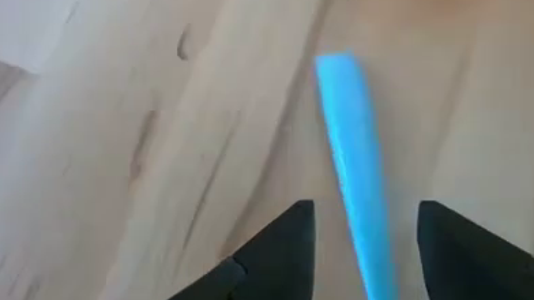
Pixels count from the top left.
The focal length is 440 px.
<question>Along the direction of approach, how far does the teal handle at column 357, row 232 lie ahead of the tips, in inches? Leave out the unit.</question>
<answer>0.9</answer>
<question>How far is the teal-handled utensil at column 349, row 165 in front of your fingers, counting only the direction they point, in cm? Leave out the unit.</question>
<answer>3.3</answer>
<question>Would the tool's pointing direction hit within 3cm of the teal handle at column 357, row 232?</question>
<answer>yes</answer>
